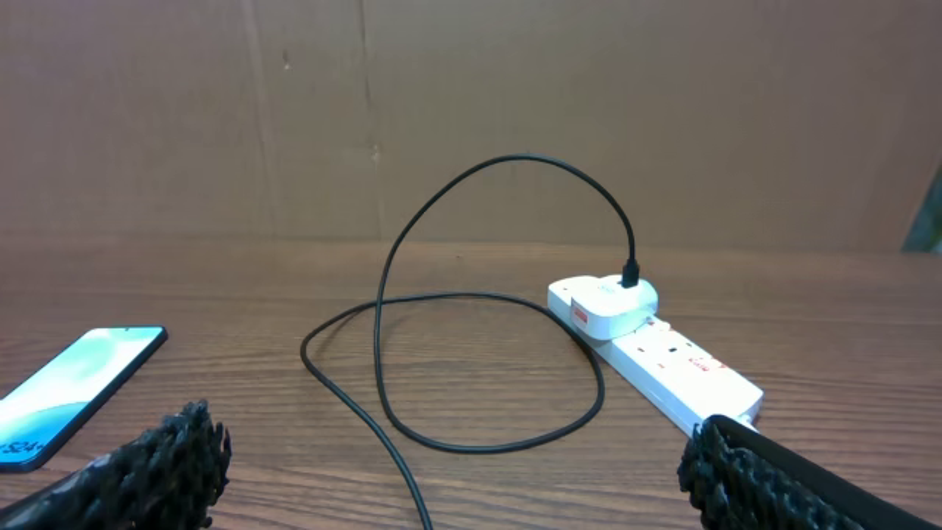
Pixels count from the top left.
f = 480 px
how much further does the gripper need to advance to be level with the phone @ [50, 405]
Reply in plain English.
Only counting the approach direction, the phone @ [50, 405] is forward of the fingertip plane by 205 mm.

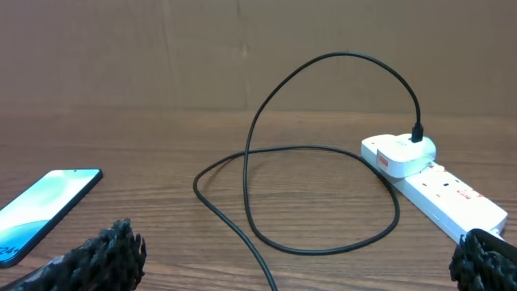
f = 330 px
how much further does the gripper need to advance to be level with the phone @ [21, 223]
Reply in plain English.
Only counting the approach direction, the phone @ [21, 223] is forward of the fingertip plane by 204 mm.

